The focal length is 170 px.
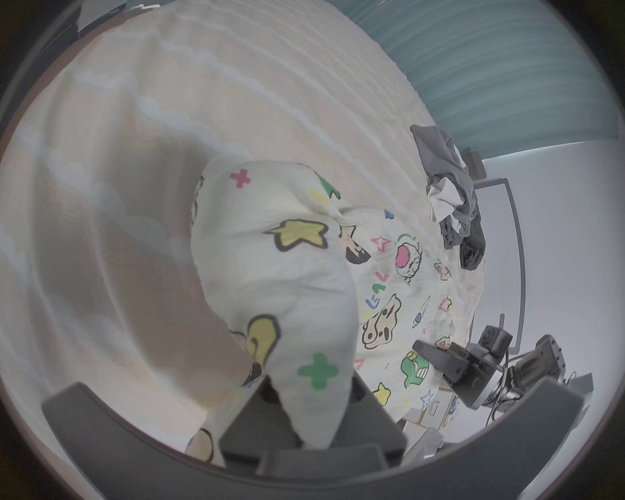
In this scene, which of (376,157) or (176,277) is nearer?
(176,277)

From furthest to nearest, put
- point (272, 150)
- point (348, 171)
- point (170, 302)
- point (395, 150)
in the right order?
1. point (395, 150)
2. point (348, 171)
3. point (272, 150)
4. point (170, 302)

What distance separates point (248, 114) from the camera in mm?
112

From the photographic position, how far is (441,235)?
0.391 m

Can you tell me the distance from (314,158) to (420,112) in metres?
0.760

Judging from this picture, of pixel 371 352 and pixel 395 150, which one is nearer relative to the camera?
pixel 371 352

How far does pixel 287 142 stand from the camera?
0.133 metres

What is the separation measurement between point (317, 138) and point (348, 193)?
0.217 feet

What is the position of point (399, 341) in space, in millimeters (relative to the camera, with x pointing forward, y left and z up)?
(186, -113, -117)

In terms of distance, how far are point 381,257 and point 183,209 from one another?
7.19 inches

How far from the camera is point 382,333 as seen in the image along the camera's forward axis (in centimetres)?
16.4

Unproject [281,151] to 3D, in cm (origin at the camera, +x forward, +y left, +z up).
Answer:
(12.9, 2.6, 8.4)

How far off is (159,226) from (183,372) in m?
0.089

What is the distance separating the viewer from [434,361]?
0.137 meters

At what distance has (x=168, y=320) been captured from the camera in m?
0.075

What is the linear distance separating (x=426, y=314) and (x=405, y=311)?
67mm

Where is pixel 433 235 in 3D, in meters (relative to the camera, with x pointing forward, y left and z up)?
(0.343, -0.285, 0.034)

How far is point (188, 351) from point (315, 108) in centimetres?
24.8

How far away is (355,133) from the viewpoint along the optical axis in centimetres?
19.4

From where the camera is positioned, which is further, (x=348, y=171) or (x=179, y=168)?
(x=348, y=171)

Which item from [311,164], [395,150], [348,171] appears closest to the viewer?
[311,164]

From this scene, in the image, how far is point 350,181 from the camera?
0.176m

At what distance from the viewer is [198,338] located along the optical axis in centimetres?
8.4
